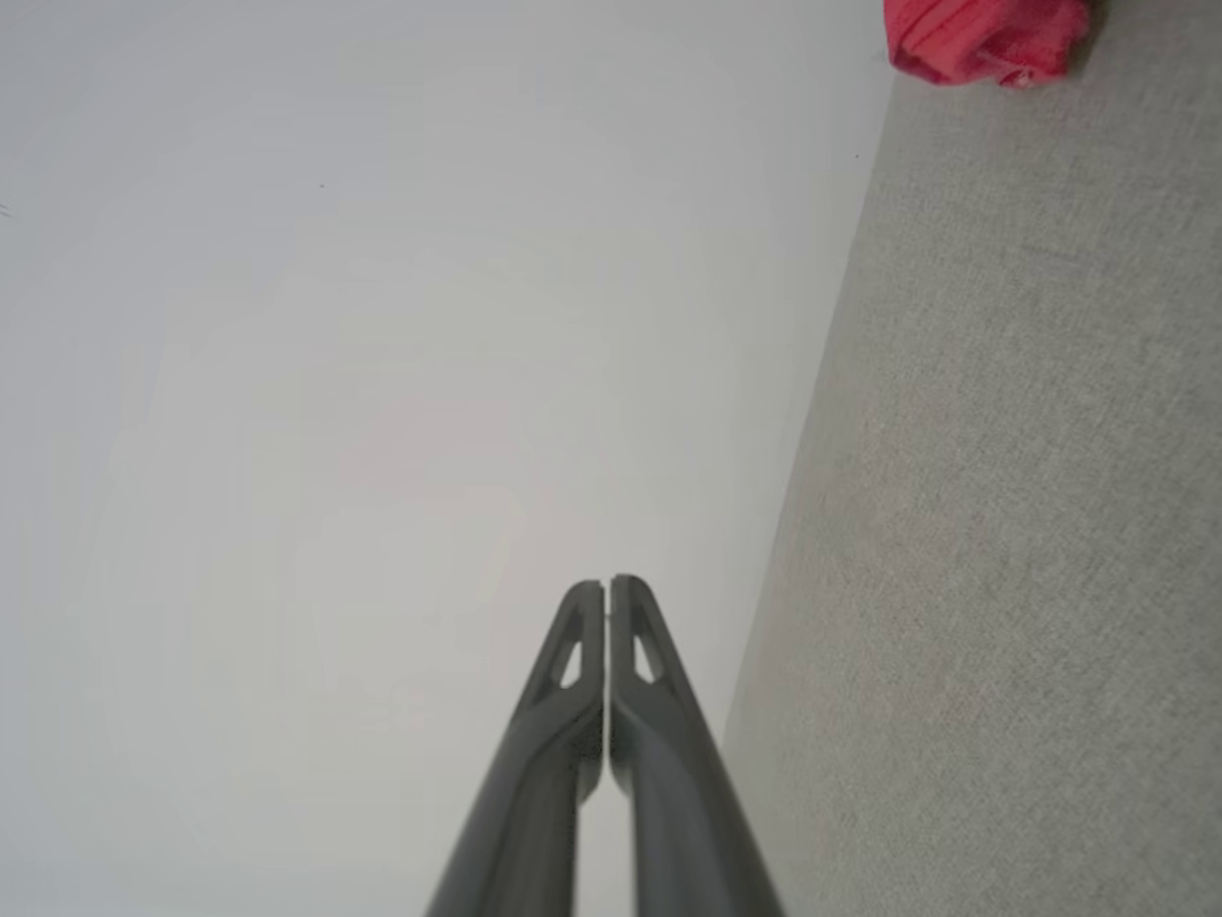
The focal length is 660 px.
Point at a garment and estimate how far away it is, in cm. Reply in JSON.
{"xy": [986, 39], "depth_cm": 17.9}
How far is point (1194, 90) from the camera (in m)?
0.149
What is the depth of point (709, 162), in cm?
45.4
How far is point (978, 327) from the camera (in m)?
0.228
